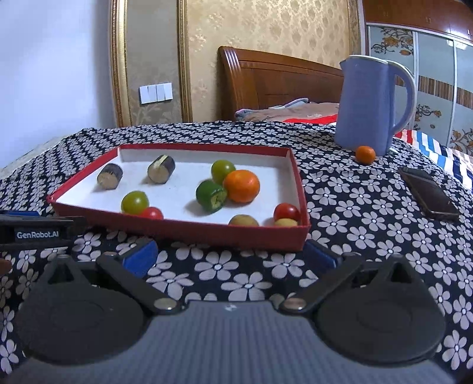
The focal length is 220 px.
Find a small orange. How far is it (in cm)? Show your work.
Pixel: (240, 183)
Edge pixels: (223, 186), (260, 186)
Apparent size = 260 - 223 = 37 px
True size ≈ 4.4 cm
Depth = focal length × true size / apparent size = 220 × 4.4 / 37 = 26.2 cm
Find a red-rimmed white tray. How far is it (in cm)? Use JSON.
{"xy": [186, 223], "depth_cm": 19.2}
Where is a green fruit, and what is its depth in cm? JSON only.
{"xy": [135, 201], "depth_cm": 23.2}
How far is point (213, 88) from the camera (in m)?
1.253
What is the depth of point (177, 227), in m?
0.198
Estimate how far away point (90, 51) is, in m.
0.776
